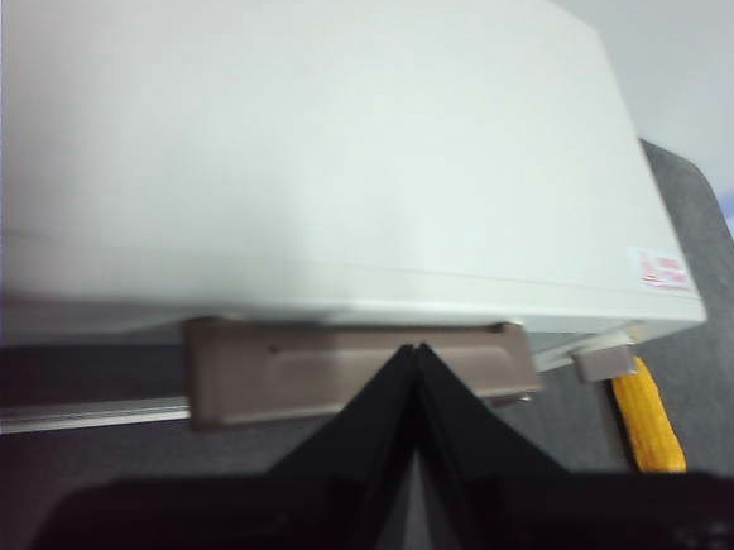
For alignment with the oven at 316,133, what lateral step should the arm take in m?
0.033 meters to the left
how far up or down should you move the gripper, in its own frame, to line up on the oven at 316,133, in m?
0.040 meters up
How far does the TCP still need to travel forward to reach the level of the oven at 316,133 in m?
0.087 meters
